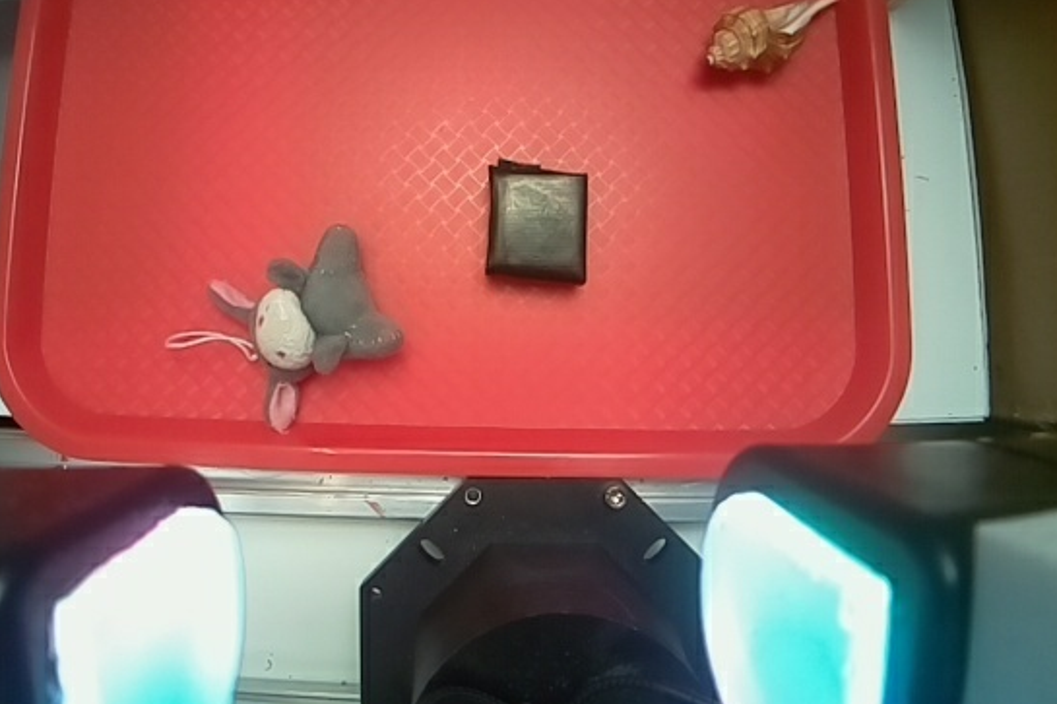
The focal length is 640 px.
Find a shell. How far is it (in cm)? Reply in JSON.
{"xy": [753, 37], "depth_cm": 27.4}
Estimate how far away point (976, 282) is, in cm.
29.1
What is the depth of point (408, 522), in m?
0.283
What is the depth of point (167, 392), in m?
0.290
